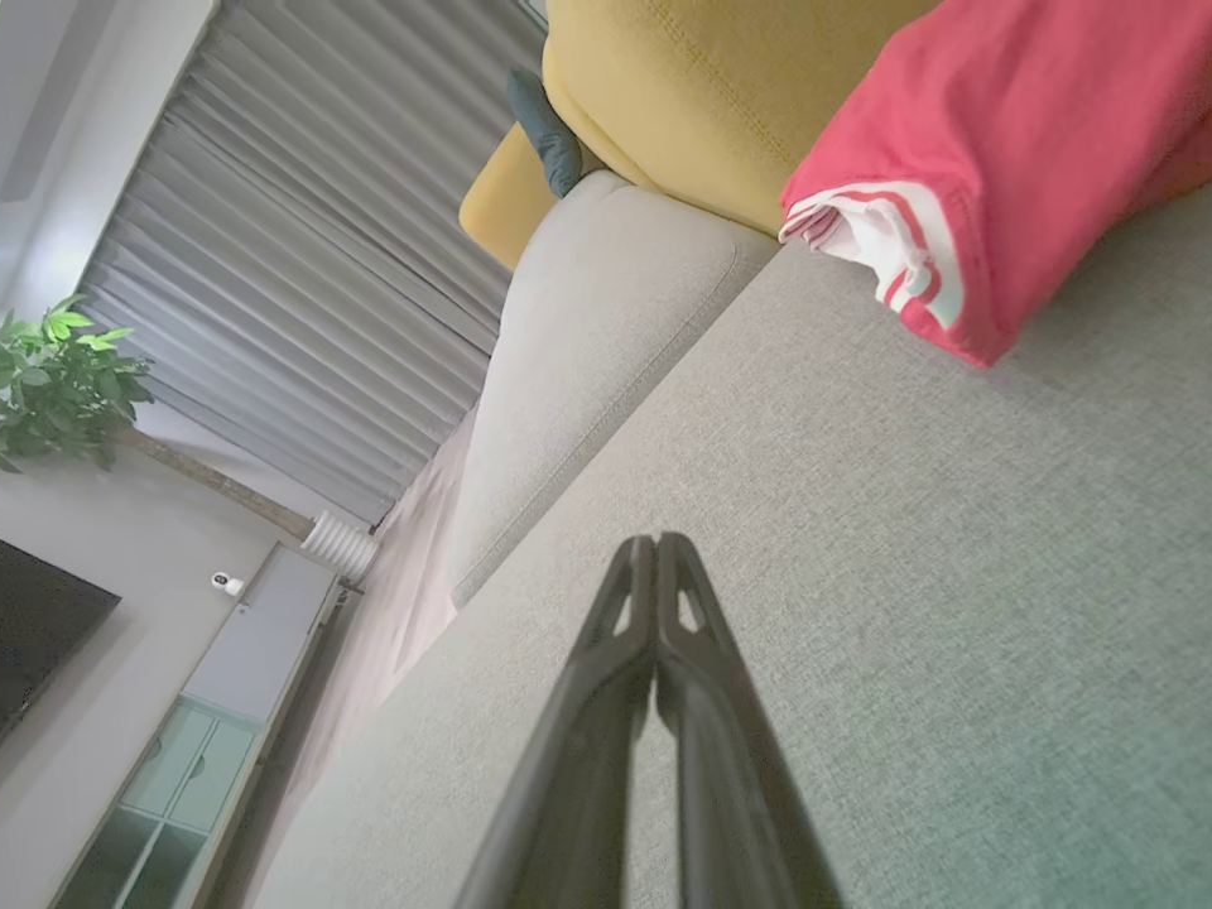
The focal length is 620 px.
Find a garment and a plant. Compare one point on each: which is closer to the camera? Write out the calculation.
Garment: at (1053, 140), depth ≈ 16.9 cm
Plant: at (56, 384), depth ≈ 274.3 cm
Depths: 16.9 < 274.3
Answer: garment
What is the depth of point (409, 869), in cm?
31.5
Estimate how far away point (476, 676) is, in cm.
38.2
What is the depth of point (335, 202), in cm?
335.7
